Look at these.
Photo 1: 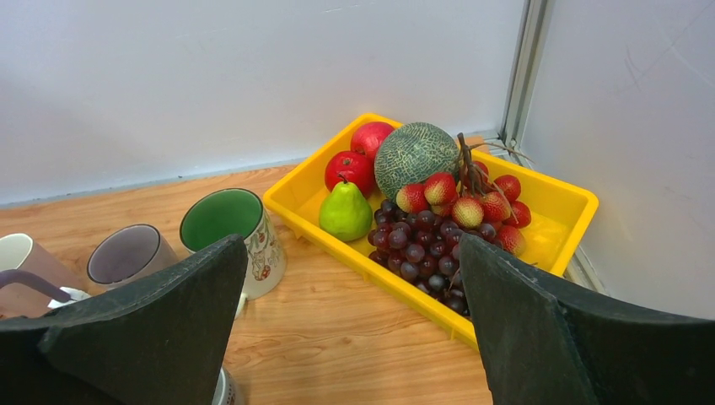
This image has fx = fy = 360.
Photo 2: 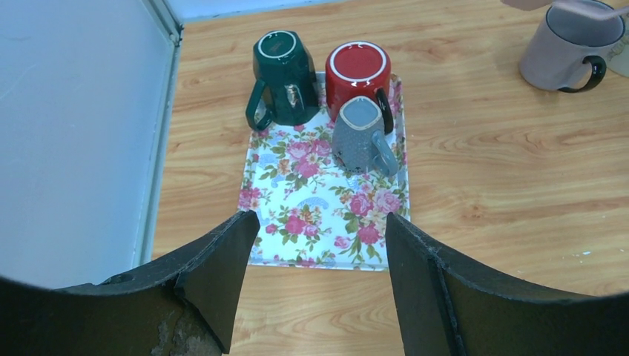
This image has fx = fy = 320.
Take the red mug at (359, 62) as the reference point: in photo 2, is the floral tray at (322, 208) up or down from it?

down

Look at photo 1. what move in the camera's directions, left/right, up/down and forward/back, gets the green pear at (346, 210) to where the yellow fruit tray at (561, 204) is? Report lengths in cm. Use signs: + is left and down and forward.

-27.8, -0.8, -0.6

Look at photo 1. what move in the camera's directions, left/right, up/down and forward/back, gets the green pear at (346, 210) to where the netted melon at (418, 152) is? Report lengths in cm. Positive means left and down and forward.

-9.1, -7.3, -1.7

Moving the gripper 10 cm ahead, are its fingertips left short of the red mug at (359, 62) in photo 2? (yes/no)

yes

